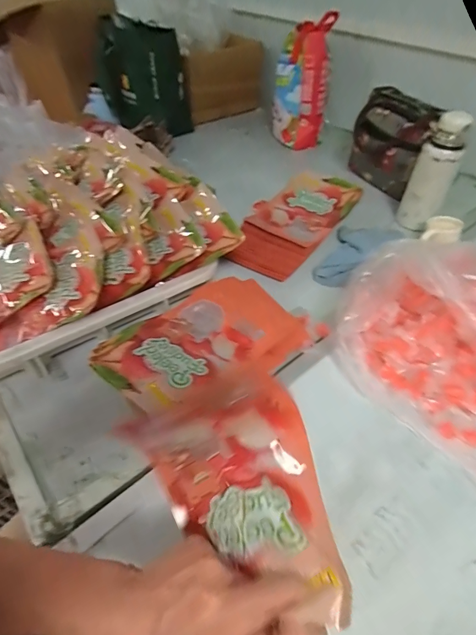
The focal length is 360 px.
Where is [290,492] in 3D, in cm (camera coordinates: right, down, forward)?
(4.3, 14.3, 28.9)

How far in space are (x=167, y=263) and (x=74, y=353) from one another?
7.96 inches

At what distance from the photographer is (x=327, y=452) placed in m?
0.442

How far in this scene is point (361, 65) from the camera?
4.312ft

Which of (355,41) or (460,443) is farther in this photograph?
(355,41)

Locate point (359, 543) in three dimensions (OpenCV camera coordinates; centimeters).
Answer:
(13.0, 24.2, 37.7)

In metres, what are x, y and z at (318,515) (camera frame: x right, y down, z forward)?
(0.063, 0.155, 0.277)

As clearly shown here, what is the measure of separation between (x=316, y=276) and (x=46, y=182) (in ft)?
1.814

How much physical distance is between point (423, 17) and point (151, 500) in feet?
6.590

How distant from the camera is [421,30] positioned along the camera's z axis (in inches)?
61.27

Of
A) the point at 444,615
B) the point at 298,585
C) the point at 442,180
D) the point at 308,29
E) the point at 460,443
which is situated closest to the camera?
the point at 298,585

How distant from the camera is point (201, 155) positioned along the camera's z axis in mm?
1140

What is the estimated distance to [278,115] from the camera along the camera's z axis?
1.055 metres

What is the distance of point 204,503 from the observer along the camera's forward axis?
1.086 feet

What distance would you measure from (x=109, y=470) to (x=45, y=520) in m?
0.079

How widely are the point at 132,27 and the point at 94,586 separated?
1.204 metres

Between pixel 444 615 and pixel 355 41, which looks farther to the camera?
pixel 355 41

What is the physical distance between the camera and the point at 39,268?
520 millimetres

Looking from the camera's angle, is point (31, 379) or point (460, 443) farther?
point (31, 379)

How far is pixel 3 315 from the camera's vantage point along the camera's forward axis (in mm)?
523

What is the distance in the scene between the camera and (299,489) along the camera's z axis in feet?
0.940

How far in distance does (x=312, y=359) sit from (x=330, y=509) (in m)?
0.206

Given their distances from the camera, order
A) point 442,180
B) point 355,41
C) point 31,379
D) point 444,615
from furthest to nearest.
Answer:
point 355,41 > point 442,180 > point 31,379 > point 444,615
